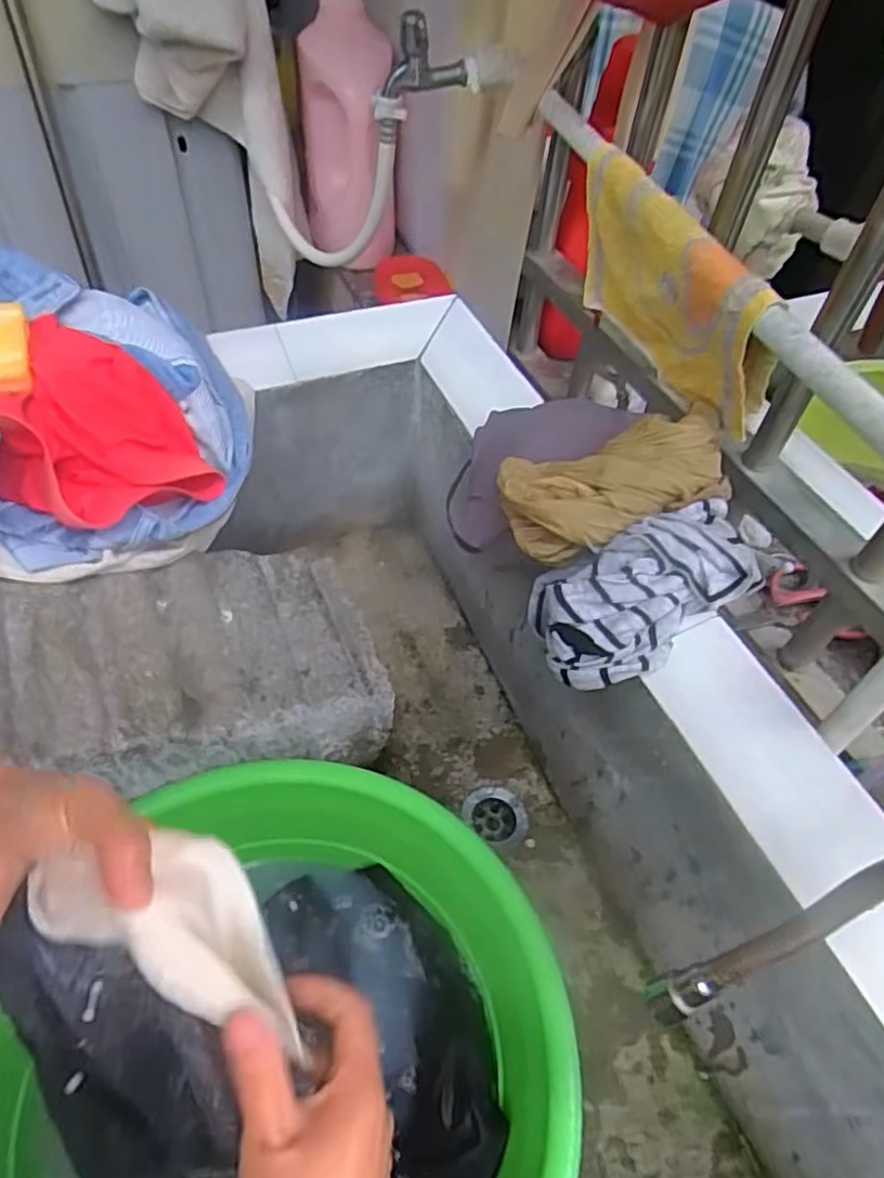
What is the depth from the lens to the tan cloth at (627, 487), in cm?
50.2
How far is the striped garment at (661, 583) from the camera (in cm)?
48.3
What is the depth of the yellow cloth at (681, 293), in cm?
52.5
